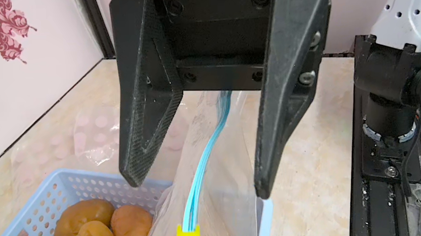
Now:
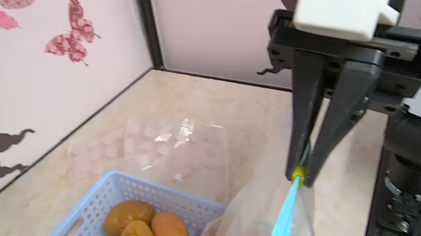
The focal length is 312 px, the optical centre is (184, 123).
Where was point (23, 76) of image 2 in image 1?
out of view
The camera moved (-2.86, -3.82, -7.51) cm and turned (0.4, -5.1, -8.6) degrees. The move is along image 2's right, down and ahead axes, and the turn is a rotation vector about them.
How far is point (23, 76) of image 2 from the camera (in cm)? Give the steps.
Match in image 1: out of view, so can't triangulate
Estimated depth ≈ 76.9 cm
